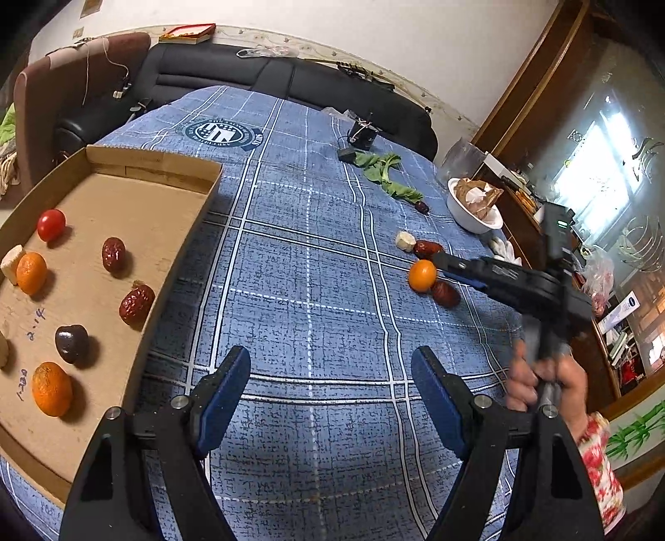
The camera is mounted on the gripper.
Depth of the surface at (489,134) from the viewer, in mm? 1086 mm.
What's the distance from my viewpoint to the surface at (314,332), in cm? 20 cm.
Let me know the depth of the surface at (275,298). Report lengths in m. 0.21 m.
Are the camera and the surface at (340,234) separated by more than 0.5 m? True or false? False.
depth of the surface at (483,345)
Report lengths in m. 0.28 m.
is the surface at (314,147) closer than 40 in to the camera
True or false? True.
